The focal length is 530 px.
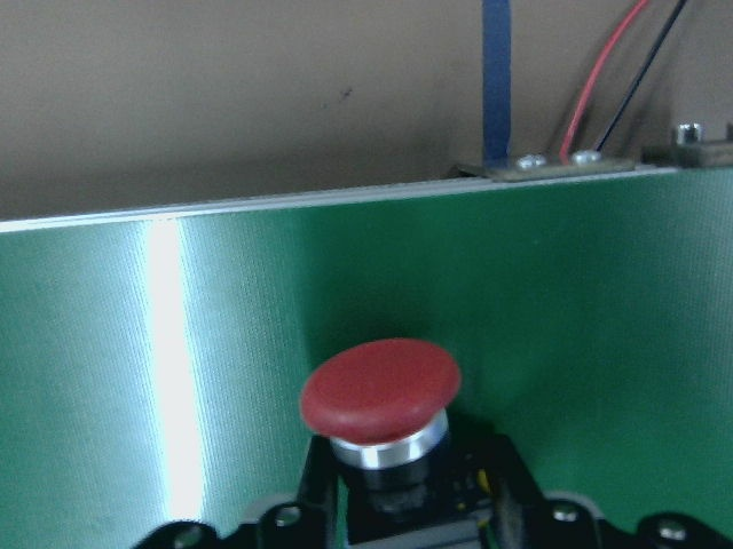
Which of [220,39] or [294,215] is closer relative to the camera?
[294,215]

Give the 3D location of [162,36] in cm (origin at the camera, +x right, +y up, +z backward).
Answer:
(-7.6, 8.8, -19.5)

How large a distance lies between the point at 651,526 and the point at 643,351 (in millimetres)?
56

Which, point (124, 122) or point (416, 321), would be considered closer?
point (416, 321)

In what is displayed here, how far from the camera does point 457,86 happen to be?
0.647ft

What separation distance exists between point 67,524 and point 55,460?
22 millimetres

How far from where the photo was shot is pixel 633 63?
7.64 inches

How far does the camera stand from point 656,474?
155 mm

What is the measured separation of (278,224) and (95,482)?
0.10 meters

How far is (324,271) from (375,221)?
1.9 cm

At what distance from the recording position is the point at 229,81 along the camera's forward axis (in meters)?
0.20

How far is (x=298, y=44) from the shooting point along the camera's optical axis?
19.5 cm

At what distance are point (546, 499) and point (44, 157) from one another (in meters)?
0.21

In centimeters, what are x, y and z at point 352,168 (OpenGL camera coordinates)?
(-0.6, 4.1, -20.5)

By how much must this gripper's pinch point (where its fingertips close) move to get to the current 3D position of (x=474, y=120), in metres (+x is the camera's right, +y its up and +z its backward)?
(0.028, 0.115, -0.040)

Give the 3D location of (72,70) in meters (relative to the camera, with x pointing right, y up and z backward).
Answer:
(-0.111, 0.076, -0.198)

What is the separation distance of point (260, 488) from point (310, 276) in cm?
6.8

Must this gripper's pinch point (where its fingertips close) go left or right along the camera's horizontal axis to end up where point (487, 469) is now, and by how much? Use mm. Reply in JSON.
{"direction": "right", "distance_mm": 18}

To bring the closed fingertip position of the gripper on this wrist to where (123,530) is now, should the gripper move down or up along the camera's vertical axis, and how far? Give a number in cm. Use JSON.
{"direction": "down", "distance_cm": 2.1}

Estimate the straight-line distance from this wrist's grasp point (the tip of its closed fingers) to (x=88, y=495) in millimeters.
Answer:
97

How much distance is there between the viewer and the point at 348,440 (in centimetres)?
12.0

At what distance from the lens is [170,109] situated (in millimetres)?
201

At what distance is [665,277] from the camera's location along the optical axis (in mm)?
141

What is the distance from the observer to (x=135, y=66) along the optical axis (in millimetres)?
197
